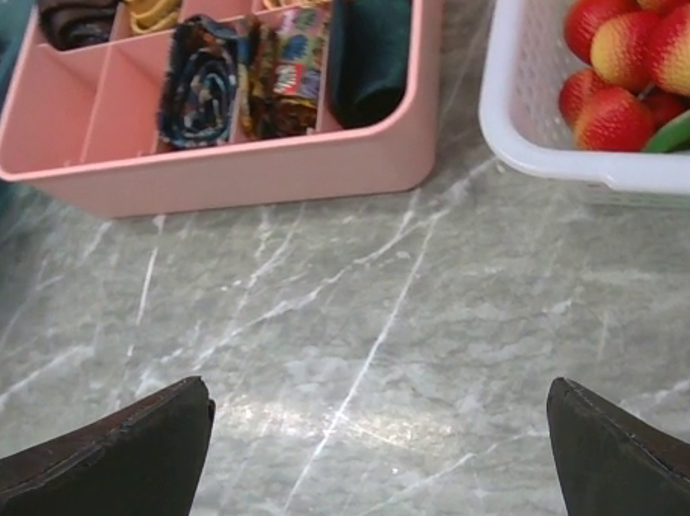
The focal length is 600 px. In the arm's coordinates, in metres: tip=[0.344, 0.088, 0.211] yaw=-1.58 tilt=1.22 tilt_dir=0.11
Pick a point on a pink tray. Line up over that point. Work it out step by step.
Pink tray: pixel (56, 119)
Where the gripper would land: (502, 465)
Offset right in the picture ≈ -0.313 m
Offset up in the picture ≈ 0.257 m
Picture right, in the arm's axes = (cos(yaw), sin(yaw)) = (cos(-1.58), sin(-1.58)) = (-0.009, -1.000)
Picture up, in the arm's axes = (-sin(yaw), cos(yaw)) = (1.000, -0.009)
Move = offset right × picture right + offset up × picture up = -0.313 × (-0.009, -1.000) + 0.257 × (1.000, -0.009) = (0.260, 0.311) m
New position = tip + move = (0.344, 0.088) + (0.260, 0.311) = (0.604, 0.399) m
Length of the move = √(0.260² + 0.311²) = 0.405 m
Lined up before the move (within 0.02 m)? 0.405 ≥ 0.02, so no
